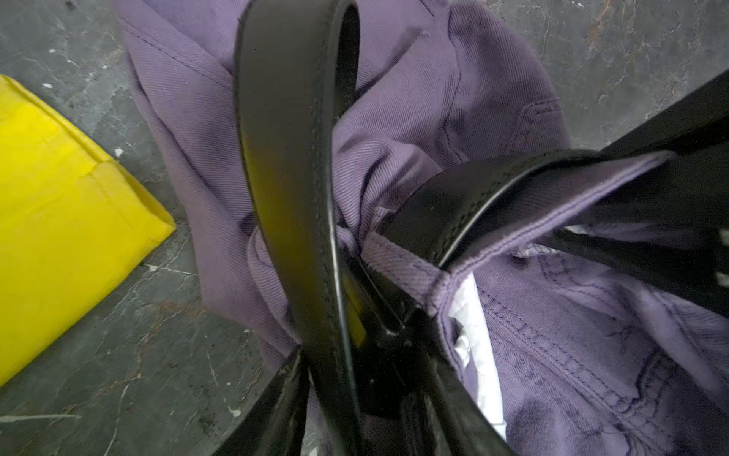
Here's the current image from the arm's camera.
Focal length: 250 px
What distance separates pixel (617, 391) from the camera, in m? Answer: 0.133 meters.
Would you say pixel (665, 37) or pixel (136, 333) is farther from the camera? Answer: Pixel (665, 37).
How far into the scene is pixel (168, 314), counting from the camera, in m? Answer: 0.151 meters.
